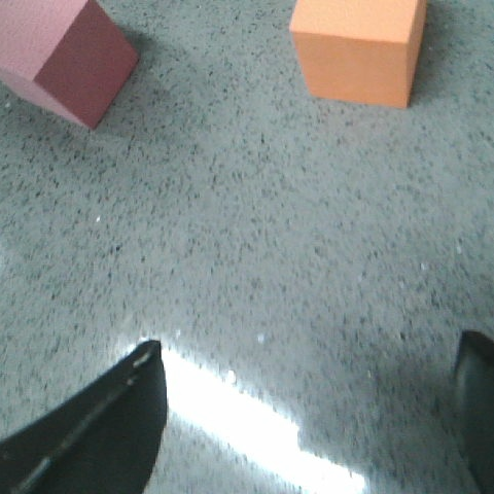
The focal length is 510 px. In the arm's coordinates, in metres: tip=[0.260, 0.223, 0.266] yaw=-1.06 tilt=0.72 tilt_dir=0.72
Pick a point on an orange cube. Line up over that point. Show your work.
Orange cube: pixel (356, 45)
Going straight down, the gripper lands at: (376, 395)
Offset right in the picture ≈ 0.005 m, after correcting for the viewing angle (in raw pixels, the point is left of the landing spot)
Offset up in the picture ≈ 0.163 m
Picture right, in the arm's axes = (cos(yaw), sin(yaw)) = (cos(-1.06), sin(-1.06)) = (0.489, -0.872)
Picture up, in the arm's axes = (-sin(yaw), cos(yaw)) = (0.872, 0.489)
Move = offset right * picture right + offset up * picture up = 0.005 * (0.489, -0.872) + 0.163 * (0.872, 0.489) = (0.145, 0.075) m
Target = tip + move = (0.260, 0.223) + (0.145, 0.075) = (0.405, 0.298) m
Length of the move = sqrt(0.145^2 + 0.075^2) = 0.163 m
Lined up already (within 0.02 m)? 0.163 >= 0.02, so no
